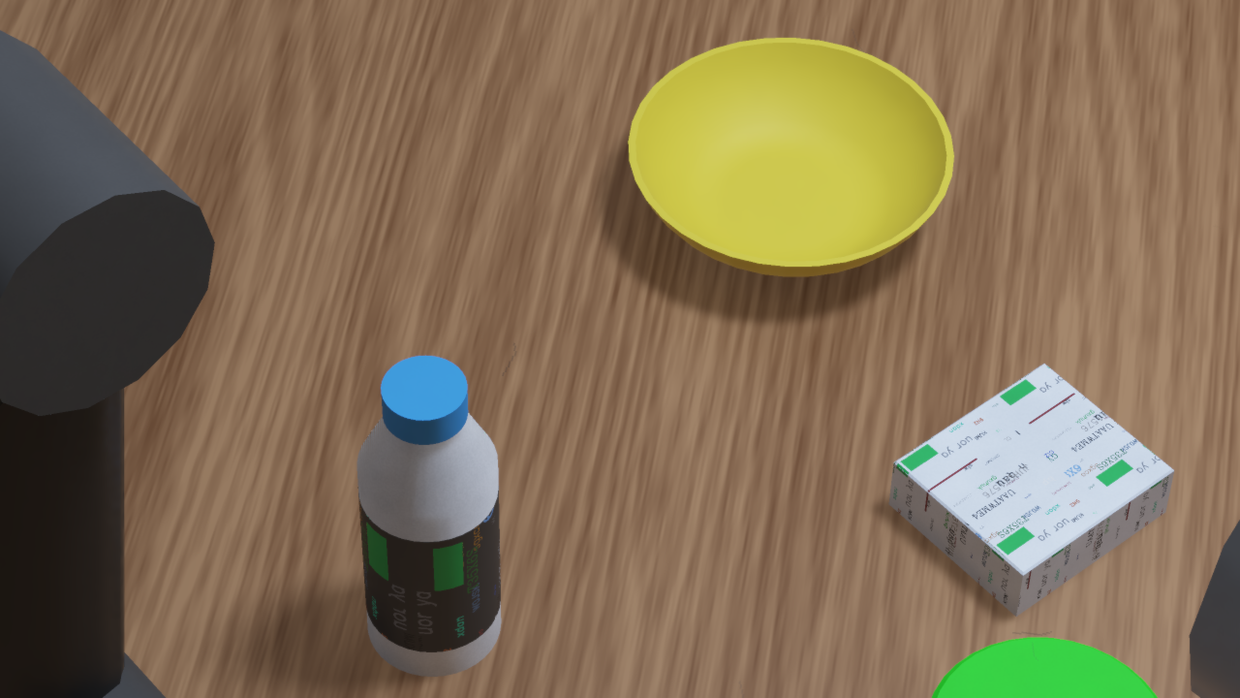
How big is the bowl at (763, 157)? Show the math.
Physical span: about 13.3 cm
Edge pixels: (630, 157), (953, 157)
Span in the image = 953 - 630 = 323 px
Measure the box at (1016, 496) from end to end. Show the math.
Physical span: about 8.5 cm
Edge pixels: (941, 549), (1118, 425)
Span in the image = sqrt((1118 - 941)^2 + (549 - 425)^2) = 216 px
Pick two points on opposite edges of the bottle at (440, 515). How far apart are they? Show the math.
Physical span: about 4.9 cm
Edge pixels: (361, 518), (498, 513)
Span in the image = sqrt((498 - 361)^2 + (518 - 513)^2) = 137 px
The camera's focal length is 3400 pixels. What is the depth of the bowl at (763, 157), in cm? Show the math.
Depth = focal length * physical span / span in the image = 3400 * 13.3 / 323 = 140.0 cm
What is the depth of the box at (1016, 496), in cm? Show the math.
Depth = focal length * physical span / span in the image = 3400 * 8.5 / 216 = 133.8 cm
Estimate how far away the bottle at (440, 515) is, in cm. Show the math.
Depth = focal length * physical span / span in the image = 3400 * 4.9 / 137 = 121.6 cm
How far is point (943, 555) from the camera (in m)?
1.302
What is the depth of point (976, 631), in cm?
127.8
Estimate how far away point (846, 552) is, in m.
1.303
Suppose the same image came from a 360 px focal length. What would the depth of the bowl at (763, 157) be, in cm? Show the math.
Depth = focal length * physical span / span in the image = 360 * 13.3 / 323 = 14.8 cm
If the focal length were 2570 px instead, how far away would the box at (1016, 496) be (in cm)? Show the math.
Depth = focal length * physical span / span in the image = 2570 * 8.5 / 216 = 101.1 cm
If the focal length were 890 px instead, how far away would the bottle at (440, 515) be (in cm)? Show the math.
Depth = focal length * physical span / span in the image = 890 * 4.9 / 137 = 31.8 cm
